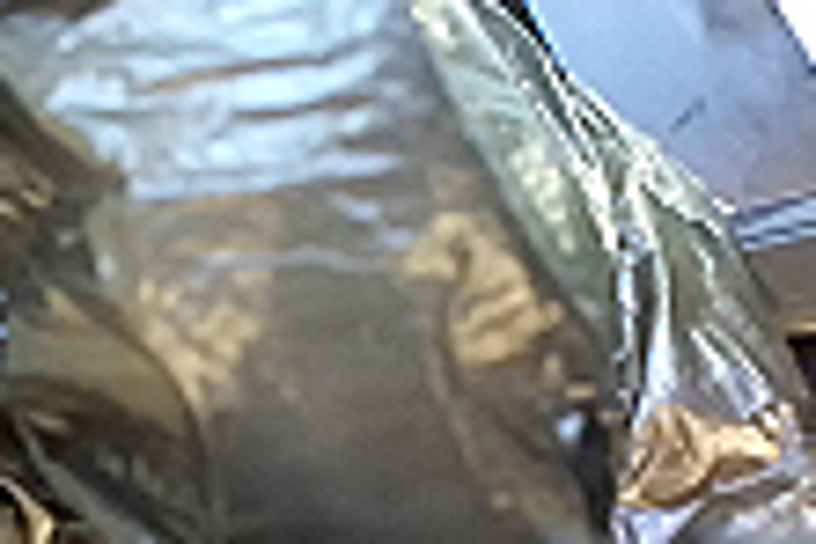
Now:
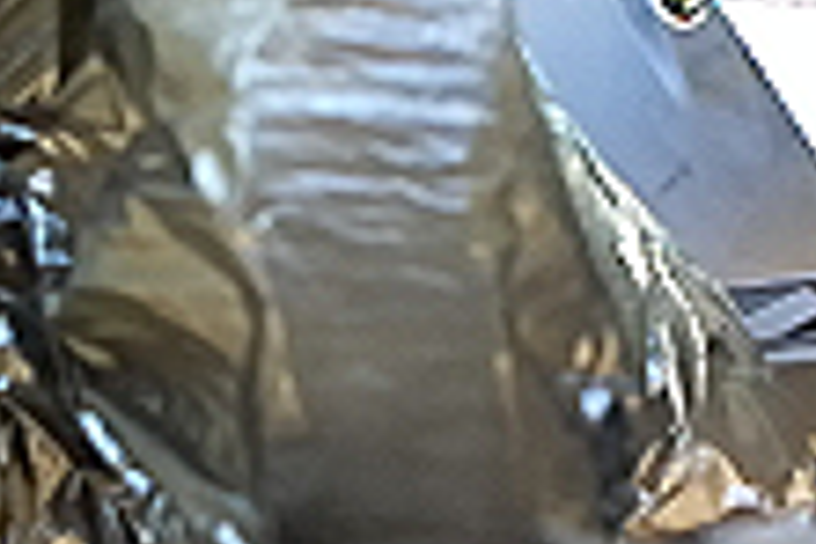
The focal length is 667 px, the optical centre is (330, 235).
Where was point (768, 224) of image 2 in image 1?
[772, 153]
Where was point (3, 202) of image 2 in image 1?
out of view
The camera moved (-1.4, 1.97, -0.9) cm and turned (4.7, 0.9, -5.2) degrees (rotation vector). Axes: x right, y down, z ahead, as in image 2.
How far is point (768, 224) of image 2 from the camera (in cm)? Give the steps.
In image 1: (772, 153)
Lens distortion: small
With the camera's turn undone = (772, 153) rotated by (-4.7, -0.9, 5.2) degrees = (758, 248)
Disparity in y = 248 - 224 = 24 px
Pixels from centre = 248 - 235 = 13 px
Depth = (focal length * move down - pixels from centre * move ahead) / disparity = (667 * 1.97 - 13 * (-0.9)) / 24 = (1313.99 - (-11.7)) / 24 = 1325.69 / 24 = 55.2 cm
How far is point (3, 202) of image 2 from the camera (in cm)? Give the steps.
In image 1: out of view, so can't triangulate
Depth ≈ 14.3 cm
